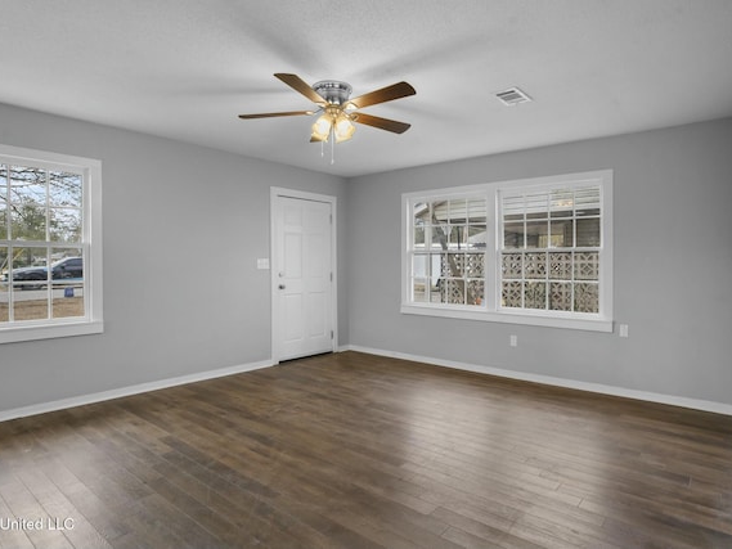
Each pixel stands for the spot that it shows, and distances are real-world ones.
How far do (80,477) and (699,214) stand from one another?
517cm

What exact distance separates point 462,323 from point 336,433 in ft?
8.52

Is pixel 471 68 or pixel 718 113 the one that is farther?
pixel 718 113

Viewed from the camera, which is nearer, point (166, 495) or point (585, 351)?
point (166, 495)

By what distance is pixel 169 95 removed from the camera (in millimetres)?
3499

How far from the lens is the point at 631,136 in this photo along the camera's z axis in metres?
4.35

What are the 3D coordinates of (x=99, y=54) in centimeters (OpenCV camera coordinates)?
(-165, -136, 283)

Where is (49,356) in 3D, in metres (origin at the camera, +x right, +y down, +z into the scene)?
(-2.75, 0.72, 3.98)

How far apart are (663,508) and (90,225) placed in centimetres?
480

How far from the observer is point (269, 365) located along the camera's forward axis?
567 cm

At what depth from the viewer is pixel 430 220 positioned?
5.97m

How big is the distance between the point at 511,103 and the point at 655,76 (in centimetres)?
97

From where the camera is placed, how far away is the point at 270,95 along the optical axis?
11.4 ft

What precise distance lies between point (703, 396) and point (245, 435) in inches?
156

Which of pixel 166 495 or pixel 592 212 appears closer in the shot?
pixel 166 495

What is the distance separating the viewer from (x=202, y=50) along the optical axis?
2.76 m

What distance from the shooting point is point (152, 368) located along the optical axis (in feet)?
15.2

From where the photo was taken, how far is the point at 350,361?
5.91 metres

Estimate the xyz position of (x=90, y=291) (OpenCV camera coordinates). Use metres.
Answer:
(-2.55, 0.16, 4.23)

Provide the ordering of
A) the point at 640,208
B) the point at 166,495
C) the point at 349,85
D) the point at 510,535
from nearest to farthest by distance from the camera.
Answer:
the point at 510,535, the point at 166,495, the point at 349,85, the point at 640,208

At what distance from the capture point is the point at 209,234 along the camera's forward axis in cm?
510

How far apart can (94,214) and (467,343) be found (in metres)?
4.18

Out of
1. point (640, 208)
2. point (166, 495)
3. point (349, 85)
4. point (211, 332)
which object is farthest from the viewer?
point (211, 332)
